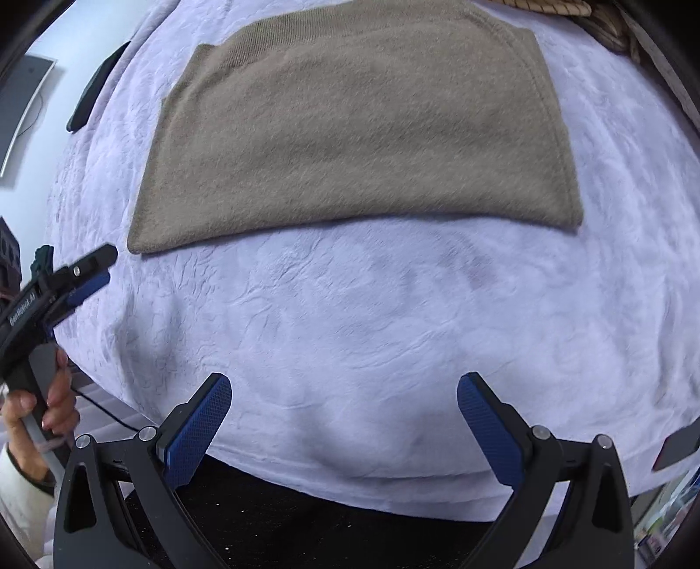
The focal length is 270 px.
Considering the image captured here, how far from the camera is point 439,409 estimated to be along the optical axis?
150 mm

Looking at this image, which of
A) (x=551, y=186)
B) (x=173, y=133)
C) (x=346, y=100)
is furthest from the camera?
(x=173, y=133)

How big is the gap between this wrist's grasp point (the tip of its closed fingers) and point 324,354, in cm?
4.5

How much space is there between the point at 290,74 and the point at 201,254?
0.551 ft

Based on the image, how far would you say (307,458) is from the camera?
17.7cm

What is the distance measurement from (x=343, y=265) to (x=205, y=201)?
0.422 feet

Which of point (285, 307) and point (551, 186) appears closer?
point (551, 186)

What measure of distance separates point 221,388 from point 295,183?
0.436 feet

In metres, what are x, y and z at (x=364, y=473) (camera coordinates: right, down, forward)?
(0.015, 0.128, 0.168)

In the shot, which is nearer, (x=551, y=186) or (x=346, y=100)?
(x=551, y=186)

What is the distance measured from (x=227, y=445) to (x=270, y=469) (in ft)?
0.145

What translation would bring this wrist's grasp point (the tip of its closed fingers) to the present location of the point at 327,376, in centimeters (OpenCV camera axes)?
(-1.3, 1.4, 4.2)

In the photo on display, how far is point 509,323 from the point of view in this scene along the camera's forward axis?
5.49 inches

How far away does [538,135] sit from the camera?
0.110 meters

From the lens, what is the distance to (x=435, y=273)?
6.06 inches

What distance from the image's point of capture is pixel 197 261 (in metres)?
0.206

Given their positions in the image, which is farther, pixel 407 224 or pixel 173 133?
pixel 173 133

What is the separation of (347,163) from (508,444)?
168 millimetres

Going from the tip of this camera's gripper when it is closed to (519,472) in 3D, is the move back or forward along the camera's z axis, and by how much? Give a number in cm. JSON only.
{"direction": "back", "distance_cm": 7.8}

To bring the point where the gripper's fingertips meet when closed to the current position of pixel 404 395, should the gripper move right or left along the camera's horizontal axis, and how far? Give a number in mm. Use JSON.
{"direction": "right", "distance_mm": 36}

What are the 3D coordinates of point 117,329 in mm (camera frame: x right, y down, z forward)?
(-277, 38, 242)

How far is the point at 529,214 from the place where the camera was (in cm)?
13.1

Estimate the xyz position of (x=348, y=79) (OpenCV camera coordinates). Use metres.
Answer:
(0.002, -0.155, 0.145)

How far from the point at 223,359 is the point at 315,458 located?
0.340 feet

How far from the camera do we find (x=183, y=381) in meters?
0.206

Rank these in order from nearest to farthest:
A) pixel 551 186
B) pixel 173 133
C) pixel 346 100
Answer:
pixel 551 186 → pixel 346 100 → pixel 173 133

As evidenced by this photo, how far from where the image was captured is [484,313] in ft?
0.474
